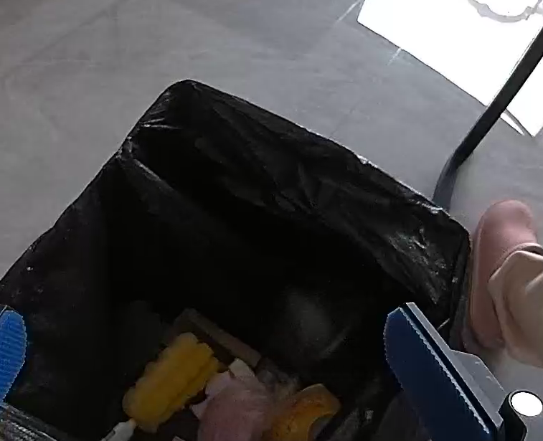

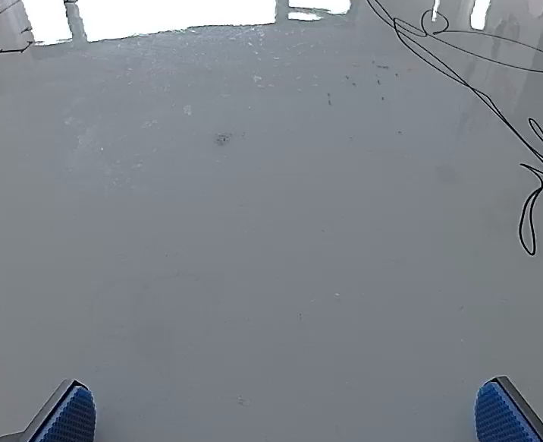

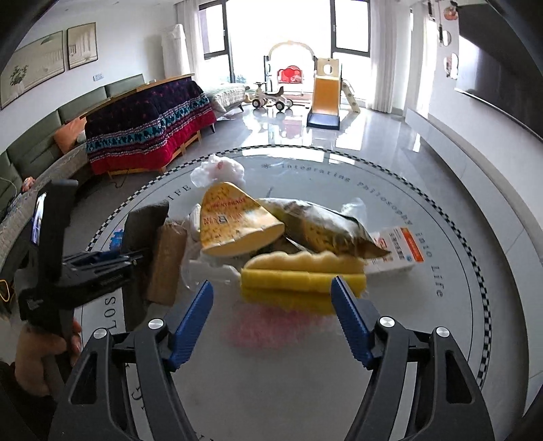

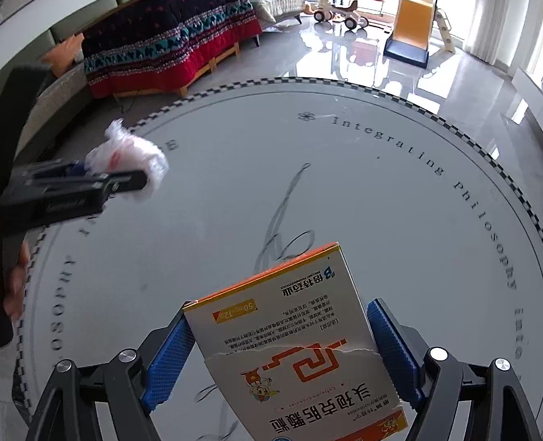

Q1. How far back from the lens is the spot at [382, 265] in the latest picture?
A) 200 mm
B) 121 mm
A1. A

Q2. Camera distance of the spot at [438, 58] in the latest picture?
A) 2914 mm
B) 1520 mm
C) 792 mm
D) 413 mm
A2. B

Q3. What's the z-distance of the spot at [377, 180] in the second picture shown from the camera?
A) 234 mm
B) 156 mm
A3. B

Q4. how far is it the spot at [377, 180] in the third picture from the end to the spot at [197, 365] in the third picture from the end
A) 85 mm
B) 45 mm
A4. A

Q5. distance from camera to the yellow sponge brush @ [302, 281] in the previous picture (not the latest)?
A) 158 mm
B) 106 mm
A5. A

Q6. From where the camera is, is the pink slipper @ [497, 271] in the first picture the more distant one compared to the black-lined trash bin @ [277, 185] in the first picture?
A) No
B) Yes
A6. B

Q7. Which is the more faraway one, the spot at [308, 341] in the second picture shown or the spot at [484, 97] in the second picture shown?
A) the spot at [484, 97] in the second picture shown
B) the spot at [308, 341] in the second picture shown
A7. A

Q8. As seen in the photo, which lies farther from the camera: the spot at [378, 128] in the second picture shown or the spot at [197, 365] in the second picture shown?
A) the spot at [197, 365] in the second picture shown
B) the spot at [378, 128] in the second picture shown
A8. B

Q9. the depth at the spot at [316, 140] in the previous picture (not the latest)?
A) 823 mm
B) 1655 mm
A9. B

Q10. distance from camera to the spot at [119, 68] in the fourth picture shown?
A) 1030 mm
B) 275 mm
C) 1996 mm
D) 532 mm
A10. A

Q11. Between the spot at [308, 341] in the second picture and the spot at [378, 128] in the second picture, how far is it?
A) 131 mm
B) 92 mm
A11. B

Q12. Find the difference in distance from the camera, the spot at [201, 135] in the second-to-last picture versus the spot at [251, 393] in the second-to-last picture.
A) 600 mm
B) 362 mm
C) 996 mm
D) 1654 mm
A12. D

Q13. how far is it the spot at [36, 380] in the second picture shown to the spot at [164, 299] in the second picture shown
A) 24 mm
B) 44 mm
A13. B

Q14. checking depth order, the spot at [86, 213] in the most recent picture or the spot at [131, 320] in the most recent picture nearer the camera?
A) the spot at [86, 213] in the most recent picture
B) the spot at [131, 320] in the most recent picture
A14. A

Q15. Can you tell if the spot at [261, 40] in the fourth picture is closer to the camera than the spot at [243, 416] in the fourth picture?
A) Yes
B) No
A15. B

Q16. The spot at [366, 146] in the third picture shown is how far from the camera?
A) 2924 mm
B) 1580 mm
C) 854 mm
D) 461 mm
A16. B

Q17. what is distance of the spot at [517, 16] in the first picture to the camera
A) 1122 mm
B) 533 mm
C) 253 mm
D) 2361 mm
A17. A

